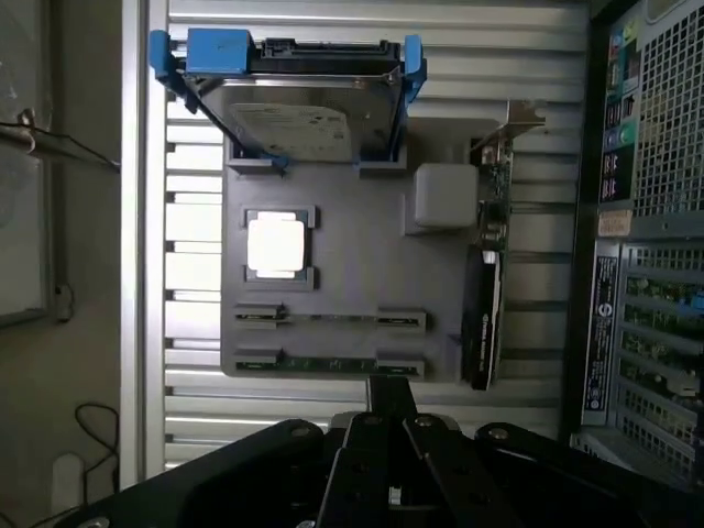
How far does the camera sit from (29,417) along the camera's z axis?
1.269 meters

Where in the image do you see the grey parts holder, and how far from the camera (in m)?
[352, 276], 0.340 m

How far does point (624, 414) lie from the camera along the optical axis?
0.311 metres

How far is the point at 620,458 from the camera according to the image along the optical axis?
0.950 ft

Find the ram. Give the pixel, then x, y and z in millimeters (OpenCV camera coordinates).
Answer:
[331, 364], at (-15, 75, 339)

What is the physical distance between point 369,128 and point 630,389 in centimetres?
25.7

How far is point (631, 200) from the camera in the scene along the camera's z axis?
28.1 centimetres

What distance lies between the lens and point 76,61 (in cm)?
119.3

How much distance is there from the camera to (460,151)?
0.334m

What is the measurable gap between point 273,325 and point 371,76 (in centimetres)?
19.5

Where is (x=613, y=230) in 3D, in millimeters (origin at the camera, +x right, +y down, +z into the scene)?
(183, -27, 300)

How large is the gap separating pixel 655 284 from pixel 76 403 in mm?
1456

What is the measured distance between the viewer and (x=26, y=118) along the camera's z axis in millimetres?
533

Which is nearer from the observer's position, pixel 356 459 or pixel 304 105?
pixel 356 459

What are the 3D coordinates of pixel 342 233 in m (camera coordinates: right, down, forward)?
(-0.007, -0.028, 0.339)

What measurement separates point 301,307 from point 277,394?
0.077 m

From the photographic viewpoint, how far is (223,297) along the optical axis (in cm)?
34.5

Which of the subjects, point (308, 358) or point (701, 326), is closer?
point (701, 326)

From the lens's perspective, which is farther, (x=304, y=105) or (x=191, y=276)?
(x=191, y=276)
